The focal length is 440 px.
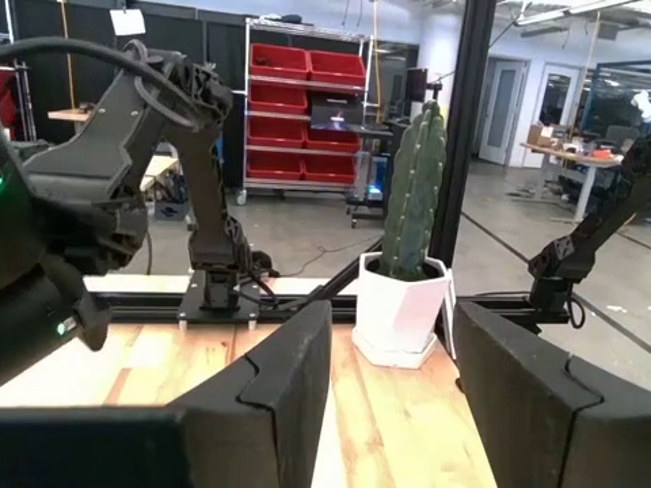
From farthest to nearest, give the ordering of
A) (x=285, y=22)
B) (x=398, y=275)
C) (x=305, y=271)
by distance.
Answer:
(x=285, y=22) > (x=305, y=271) > (x=398, y=275)

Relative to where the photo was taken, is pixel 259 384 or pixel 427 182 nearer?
pixel 259 384

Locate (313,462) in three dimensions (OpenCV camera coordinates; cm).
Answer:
(-0.2, 4.4, 8.7)

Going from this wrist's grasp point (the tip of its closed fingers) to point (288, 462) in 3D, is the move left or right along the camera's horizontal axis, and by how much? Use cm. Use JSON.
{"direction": "left", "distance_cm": 2.3}

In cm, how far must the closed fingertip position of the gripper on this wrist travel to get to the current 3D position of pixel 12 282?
18.9

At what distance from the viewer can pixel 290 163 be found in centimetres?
460.5

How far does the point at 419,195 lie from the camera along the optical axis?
590 millimetres

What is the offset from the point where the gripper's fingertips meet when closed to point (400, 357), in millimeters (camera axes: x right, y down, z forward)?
(94, 146, 530)

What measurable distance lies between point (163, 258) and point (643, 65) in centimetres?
539.7

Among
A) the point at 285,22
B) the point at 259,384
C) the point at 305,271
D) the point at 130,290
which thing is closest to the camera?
the point at 259,384

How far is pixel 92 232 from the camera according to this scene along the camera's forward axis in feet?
0.775

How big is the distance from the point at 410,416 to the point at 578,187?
17.275ft

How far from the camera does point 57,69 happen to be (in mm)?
4368

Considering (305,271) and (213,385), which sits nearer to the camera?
(213,385)

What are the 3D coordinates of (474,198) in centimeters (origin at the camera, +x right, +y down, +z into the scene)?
(183.6, -56.0, 531.5)

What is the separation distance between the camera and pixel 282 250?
134.28 inches

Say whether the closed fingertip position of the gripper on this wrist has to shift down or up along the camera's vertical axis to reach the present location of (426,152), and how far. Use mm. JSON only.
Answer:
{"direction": "up", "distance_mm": 140}

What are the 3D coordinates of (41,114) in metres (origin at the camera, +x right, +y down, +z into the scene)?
(-2.744, -1.254, 4.421)

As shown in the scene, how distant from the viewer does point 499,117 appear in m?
5.458

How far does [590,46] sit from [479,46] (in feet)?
17.797

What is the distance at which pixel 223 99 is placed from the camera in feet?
1.566

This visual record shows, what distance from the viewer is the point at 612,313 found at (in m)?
2.751

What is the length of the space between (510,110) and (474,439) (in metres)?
5.616

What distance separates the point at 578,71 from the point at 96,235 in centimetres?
603.8

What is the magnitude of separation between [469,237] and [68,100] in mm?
4096

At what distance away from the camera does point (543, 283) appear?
0.796m

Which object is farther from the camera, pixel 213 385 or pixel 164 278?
pixel 164 278
